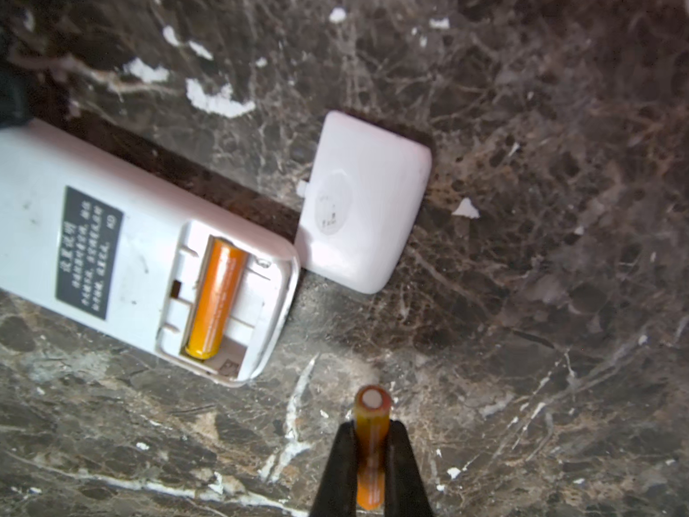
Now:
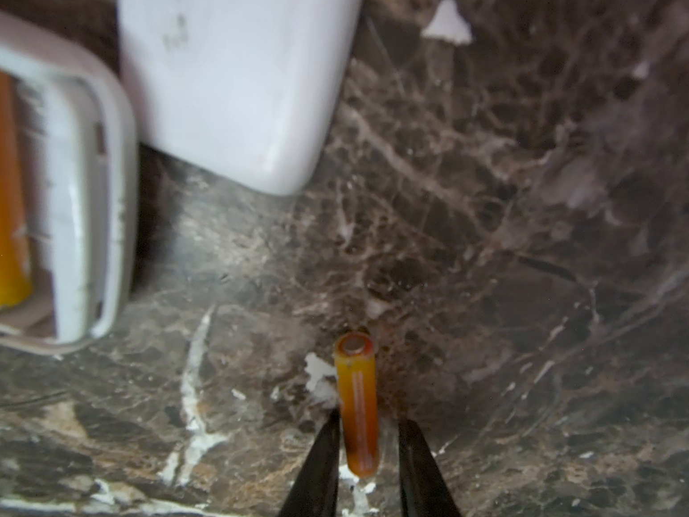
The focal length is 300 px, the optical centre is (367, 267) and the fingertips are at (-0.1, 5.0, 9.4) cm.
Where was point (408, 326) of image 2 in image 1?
[441, 372]
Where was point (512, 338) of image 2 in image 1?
[513, 384]
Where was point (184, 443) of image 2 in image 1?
[281, 448]
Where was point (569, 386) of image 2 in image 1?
[558, 422]
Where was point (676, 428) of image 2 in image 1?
[649, 463]
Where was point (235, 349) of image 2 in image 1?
[327, 382]
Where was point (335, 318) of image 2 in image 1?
[393, 365]
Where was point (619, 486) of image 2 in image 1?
[610, 512]
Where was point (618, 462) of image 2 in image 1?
[606, 490]
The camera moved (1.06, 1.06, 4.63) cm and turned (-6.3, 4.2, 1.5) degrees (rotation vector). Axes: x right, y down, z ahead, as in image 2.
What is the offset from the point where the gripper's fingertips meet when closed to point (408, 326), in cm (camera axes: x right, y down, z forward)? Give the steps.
In image 1: (441, 372)
Lens distortion: small
With the camera's turn undone = (441, 372) rotated by (6.3, -4.2, -1.5) degrees = (418, 333)
Disparity in x = 418 - 408 = 10 px
Pixels from centre = 418 - 367 = 51 px
Depth = (focal length * move right - pixels from centre * move ahead) / disparity = (300 * 1.06 - 51 * 4.63) / 10 = (318 - 236.13) / 10 = 81.87 / 10 = 8.2 cm
Right of the camera = (x - centre x) * depth / focal length = (408 - 367) * 8.2 / 300 = 1.1 cm
Down from the camera = (y - centre y) * depth / focal length = (326 - 267) * 8.2 / 300 = 1.6 cm
Offset = (right, down, depth) - fingertips = (1.1, 1.6, 8.2) - (-0.1, 5.0, 9.4) = (1.2, -3.4, -1.2) cm
Between the fingers? no
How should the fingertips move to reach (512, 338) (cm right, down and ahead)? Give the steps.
In image 1: (513, 384)
Lens distortion: small
With the camera's turn undone = (513, 384) rotated by (6.3, -4.2, -1.5) degrees = (485, 341)
Disparity in x = 485 - 512 = -27 px
Pixels from centre = 485 - 367 = 118 px
Depth = (focal length * move right - pixels from centre * move ahead) / disparity = (300 * 1.06 - 118 * 4.63) / (-27) = (318 - 546.34) / (-27) = -228.34 / (-27) = 8.5 cm
Right of the camera = (x - centre x) * depth / focal length = (512 - 367) * 8.5 / 300 = 4.1 cm
Down from the camera = (y - centre y) * depth / focal length = (338 - 267) * 8.5 / 300 = 2.0 cm
Offset = (right, down, depth) - fingertips = (4.1, 2.0, 8.5) - (-0.1, 5.0, 9.4) = (4.2, -3.0, -0.9) cm
Between the fingers? no
